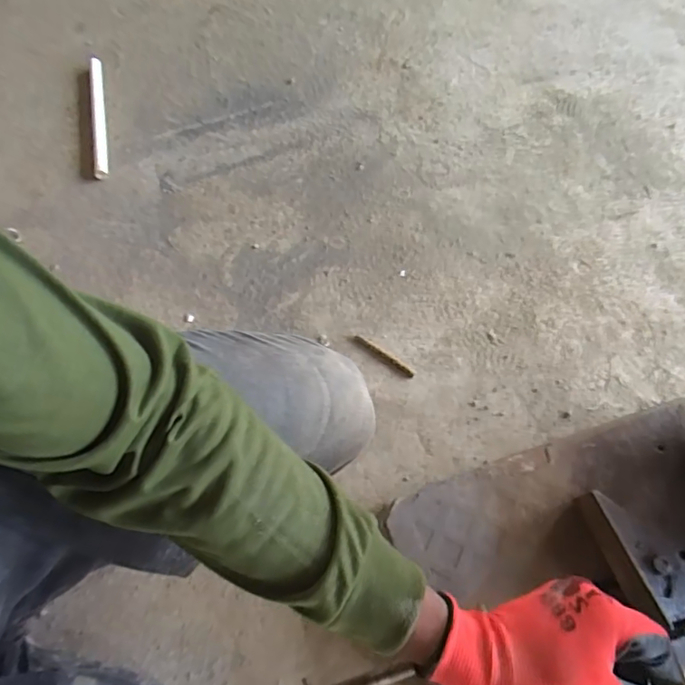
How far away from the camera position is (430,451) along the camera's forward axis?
708 millimetres

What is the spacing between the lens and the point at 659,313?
0.797 metres

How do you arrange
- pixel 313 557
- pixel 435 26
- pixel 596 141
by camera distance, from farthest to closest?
pixel 435 26
pixel 596 141
pixel 313 557

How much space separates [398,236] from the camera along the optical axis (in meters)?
0.873

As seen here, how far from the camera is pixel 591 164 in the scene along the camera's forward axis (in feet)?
3.078

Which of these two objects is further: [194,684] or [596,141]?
[596,141]

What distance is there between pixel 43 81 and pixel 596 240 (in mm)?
1142

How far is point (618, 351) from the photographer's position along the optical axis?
2.526 ft

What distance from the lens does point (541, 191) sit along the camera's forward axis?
2.995ft

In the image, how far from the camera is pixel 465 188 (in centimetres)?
91.4

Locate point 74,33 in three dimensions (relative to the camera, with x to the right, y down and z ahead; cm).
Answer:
(-58.5, -67.8, 113.2)

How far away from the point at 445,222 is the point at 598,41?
1.946 ft

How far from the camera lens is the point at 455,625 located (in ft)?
1.023

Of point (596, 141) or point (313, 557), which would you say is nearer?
point (313, 557)

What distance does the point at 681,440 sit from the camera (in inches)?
24.79

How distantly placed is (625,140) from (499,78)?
0.913 ft

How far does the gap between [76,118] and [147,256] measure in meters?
0.377

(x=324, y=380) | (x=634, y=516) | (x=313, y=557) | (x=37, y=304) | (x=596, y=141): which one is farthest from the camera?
(x=596, y=141)

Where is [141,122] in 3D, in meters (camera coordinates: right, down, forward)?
(-0.396, -0.435, 1.021)

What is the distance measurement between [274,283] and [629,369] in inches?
22.13

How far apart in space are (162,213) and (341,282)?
0.343 metres

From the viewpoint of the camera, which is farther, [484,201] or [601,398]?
[484,201]

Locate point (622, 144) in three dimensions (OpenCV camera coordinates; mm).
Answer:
(535, -378, 964)
